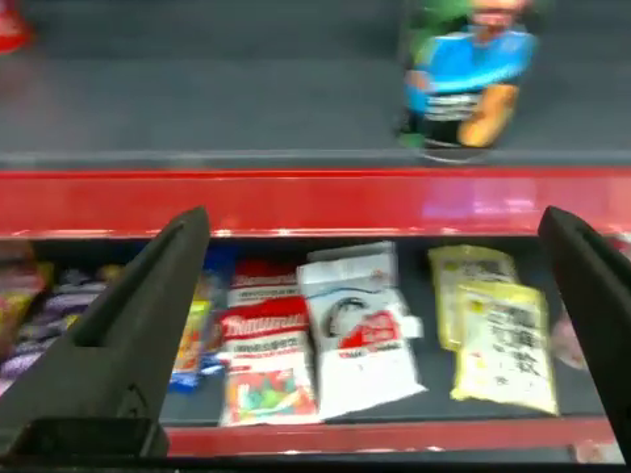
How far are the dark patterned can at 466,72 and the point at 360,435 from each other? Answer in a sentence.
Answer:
I'd say 48.6cm.
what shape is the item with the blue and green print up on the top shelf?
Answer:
roughly cylindrical
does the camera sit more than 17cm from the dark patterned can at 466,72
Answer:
yes
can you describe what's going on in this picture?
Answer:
a gripper with two dark fingers is facing a store-style shelf with red edges. the lower shelf holds a row of colorful snack or candy packets, and the upper one is mostly empty apart from a few items. nothing seems to be held between the fingers right now.
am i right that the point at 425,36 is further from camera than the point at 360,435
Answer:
no
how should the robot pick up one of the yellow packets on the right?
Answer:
pinch it gently by the sides
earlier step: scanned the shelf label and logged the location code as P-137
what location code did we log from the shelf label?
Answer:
the location code logged was P-137.
